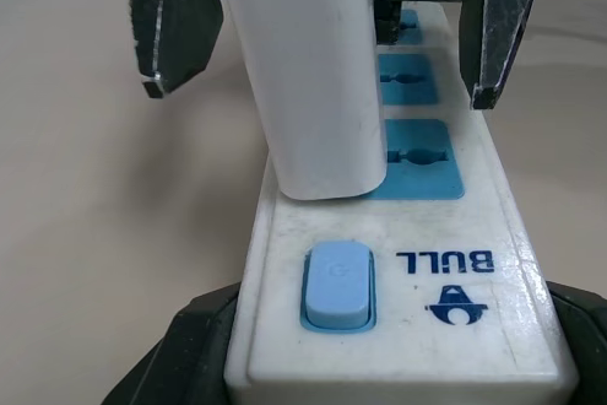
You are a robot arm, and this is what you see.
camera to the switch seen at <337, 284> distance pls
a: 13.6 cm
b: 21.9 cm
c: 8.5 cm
c

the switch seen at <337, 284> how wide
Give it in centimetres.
1.1 cm

